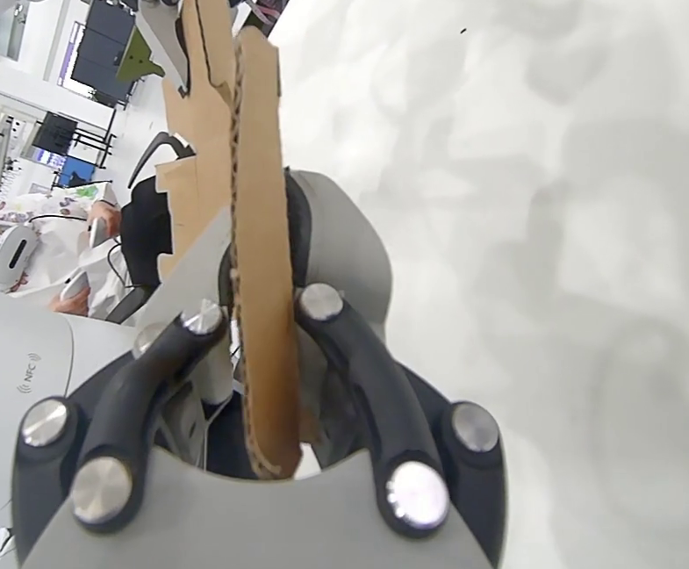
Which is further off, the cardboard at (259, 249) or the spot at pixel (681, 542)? The spot at pixel (681, 542)
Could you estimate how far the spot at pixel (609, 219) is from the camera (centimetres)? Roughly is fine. Approximately 20 centimetres
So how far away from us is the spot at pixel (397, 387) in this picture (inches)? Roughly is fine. Approximately 3 inches
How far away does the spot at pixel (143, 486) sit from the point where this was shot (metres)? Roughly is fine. Approximately 0.06 metres
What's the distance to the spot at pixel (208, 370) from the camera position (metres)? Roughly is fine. Approximately 0.08 metres
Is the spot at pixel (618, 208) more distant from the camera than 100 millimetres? Yes
